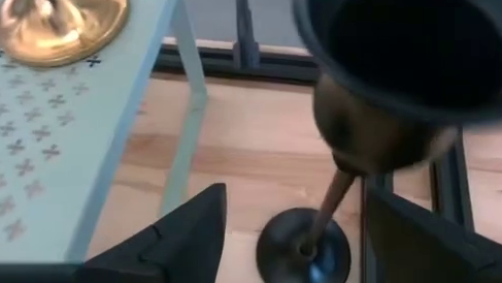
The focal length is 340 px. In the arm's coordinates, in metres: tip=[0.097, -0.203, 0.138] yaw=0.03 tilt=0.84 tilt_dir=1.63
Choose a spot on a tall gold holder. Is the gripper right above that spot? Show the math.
Tall gold holder: pixel (60, 17)
Where the gripper would land: (286, 261)
Gap right in the picture ≈ -0.104 m
Gap up in the picture ≈ 0.085 m
Picture right, in the arm's axes = (cos(yaw), sin(yaw)) = (cos(0.03), sin(0.03)) = (1.000, 0.030)
Picture up, in the arm's axes = (-sin(yaw), cos(yaw)) = (-0.030, 1.000)
Move = gap right × picture right + gap up × picture up = -0.104 × (1.000, 0.030) + 0.085 × (-0.030, 1.000) = (-0.107, 0.082) m
New position = tip + move = (0.097, -0.203) + (-0.107, 0.082) = (-0.010, -0.121) m
Distance to move = √((-0.107)² + 0.082²) = 0.135 m
Lined up (within 0.02 m)? 0.135 ≥ 0.02, so no
